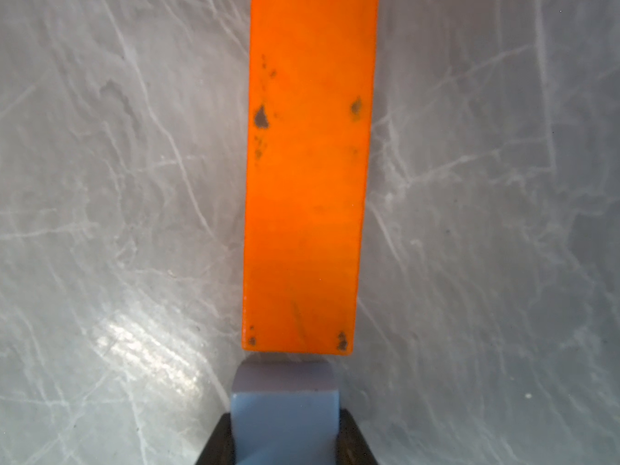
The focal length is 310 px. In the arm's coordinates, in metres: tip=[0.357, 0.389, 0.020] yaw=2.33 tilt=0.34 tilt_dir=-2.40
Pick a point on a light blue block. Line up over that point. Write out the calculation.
Light blue block: pixel (286, 396)
Where the gripper would land: (290, 429)
Error right in the image: about -0.002 m
Error up in the image: about 0.018 m
Image right, in the arm's axes = (cos(yaw), sin(yaw)) = (cos(2.33), sin(2.33)) = (-0.688, 0.725)
Image up, in the arm's axes = (-sin(yaw), cos(yaw)) = (-0.725, -0.688)
Move = error right * image right + error up * image up = -0.002 * (-0.688, 0.725) + 0.018 * (-0.725, -0.688) = (-0.012, -0.014) m
Target = tip + move = (0.357, 0.389) + (-0.012, -0.014) = (0.345, 0.375) m
Length of the move = sqrt((-0.012)^2 + (-0.014)^2) = 0.018 m
Already lined up (within 0.02 m)? 0.018 < 0.02, so yes
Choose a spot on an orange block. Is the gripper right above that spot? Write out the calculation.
Orange block: pixel (314, 22)
Where the gripper would land: (290, 429)
Error right in the image: about 0.004 m
Error up in the image: about 0.101 m
Image right, in the arm's axes = (cos(yaw), sin(yaw)) = (cos(2.33), sin(2.33)) = (-0.688, 0.725)
Image up, in the arm's axes = (-sin(yaw), cos(yaw)) = (-0.725, -0.688)
Move = error right * image right + error up * image up = 0.004 * (-0.688, 0.725) + 0.101 * (-0.725, -0.688) = (-0.076, -0.067) m
Target = tip + move = (0.357, 0.389) + (-0.076, -0.067) = (0.281, 0.322) m
Length of the move = sqrt((-0.076)^2 + (-0.067)^2) = 0.101 m
Lined up (within 0.02 m)? 0.101 >= 0.02, so no
